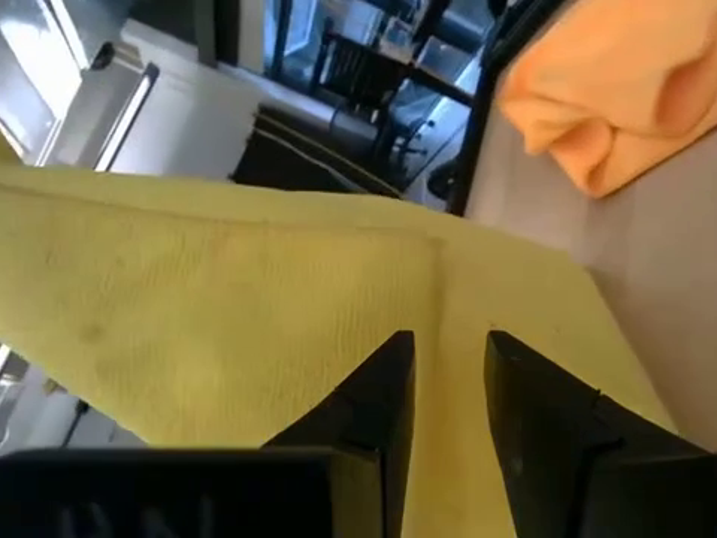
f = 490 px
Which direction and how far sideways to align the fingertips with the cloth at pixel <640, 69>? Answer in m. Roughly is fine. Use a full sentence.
The arm's lateral step to align the jaws with the cloth at pixel <640, 69> is 0.14m right.
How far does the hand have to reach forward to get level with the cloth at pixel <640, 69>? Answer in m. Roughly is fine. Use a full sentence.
Looking down the gripper's axis, the fingertips are behind the cloth at pixel <640, 69> by 0.25m.
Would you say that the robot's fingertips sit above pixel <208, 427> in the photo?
Yes.
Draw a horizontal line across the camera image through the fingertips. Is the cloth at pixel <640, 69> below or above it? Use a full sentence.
The cloth at pixel <640, 69> appears above the fingertips in the camera image.
